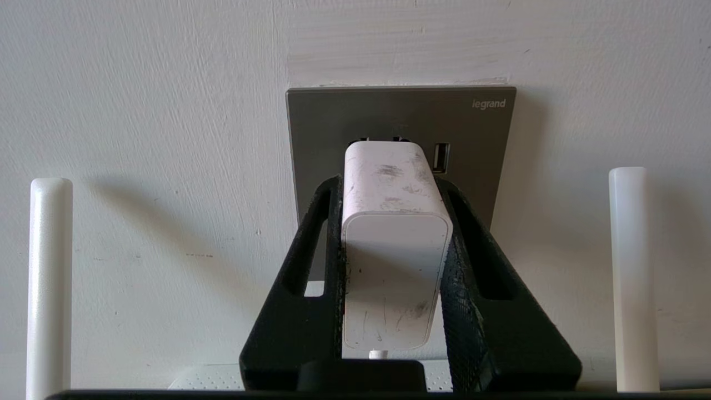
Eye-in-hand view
A laser rangefinder at the camera fires one pulse that strikes both the white adapter at pixel (396, 225) and the dark grey wall socket at pixel (450, 118). Does the reflection off the white adapter at pixel (396, 225) come back earlier? yes
If a flash went off at the camera, which object would its light reach last, the white adapter at pixel (396, 225) or the dark grey wall socket at pixel (450, 118)? the dark grey wall socket
